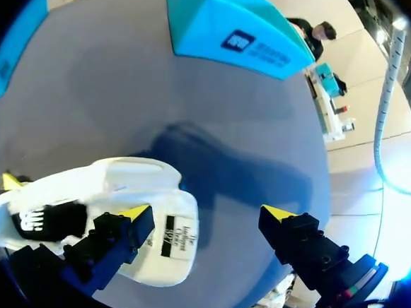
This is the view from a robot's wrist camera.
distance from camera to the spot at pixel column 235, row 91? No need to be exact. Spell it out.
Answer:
twenty-nine centimetres
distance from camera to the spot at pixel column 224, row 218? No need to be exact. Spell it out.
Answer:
twenty-four centimetres
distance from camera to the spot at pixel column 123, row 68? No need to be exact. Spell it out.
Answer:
nineteen centimetres
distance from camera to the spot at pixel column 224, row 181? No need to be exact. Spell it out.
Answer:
twenty-five centimetres
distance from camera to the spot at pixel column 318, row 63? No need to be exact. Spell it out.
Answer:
one hundred centimetres
